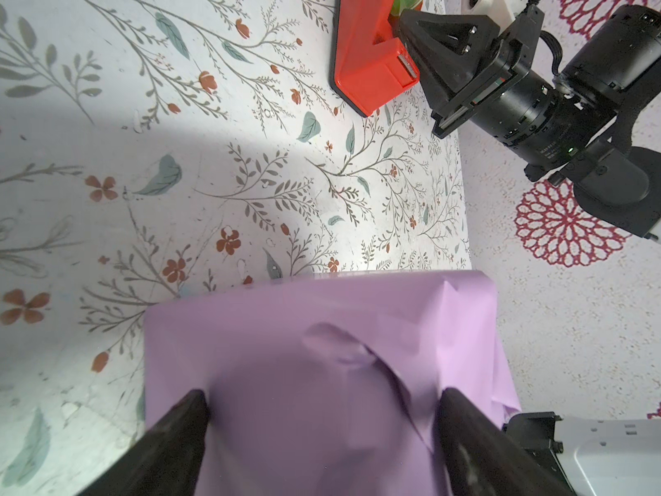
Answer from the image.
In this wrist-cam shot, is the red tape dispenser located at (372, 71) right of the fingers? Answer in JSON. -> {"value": true}
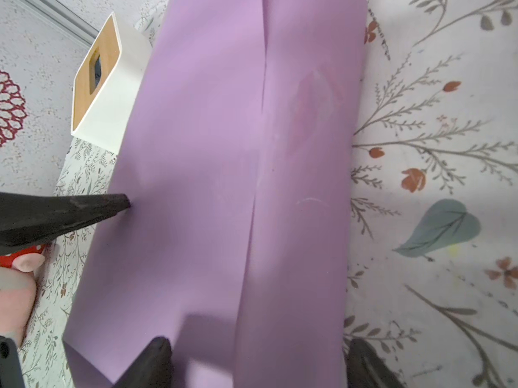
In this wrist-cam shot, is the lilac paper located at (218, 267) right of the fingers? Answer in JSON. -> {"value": false}
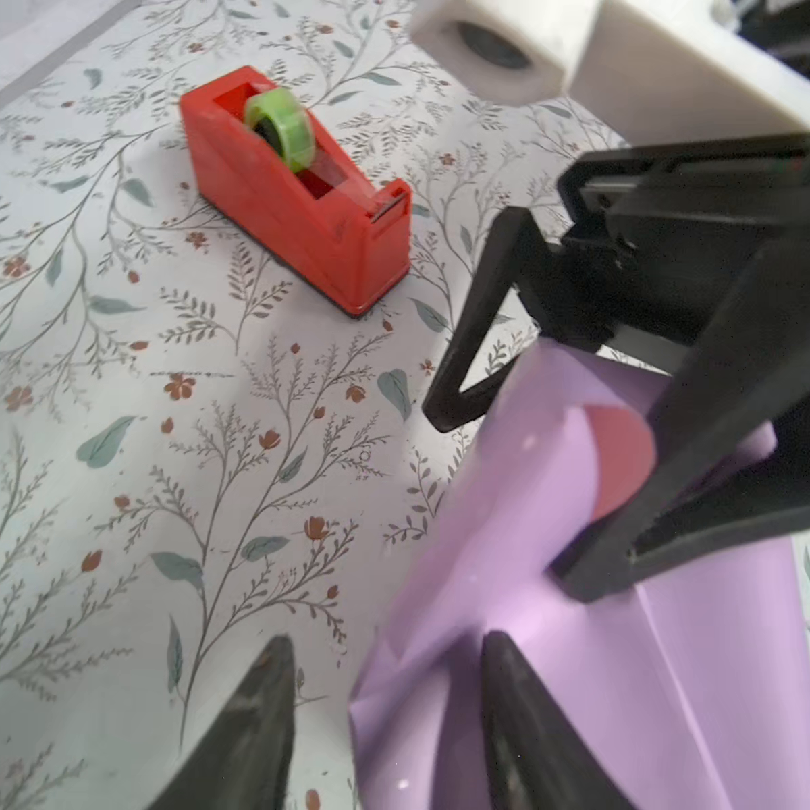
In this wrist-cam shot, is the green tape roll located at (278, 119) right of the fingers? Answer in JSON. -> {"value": false}
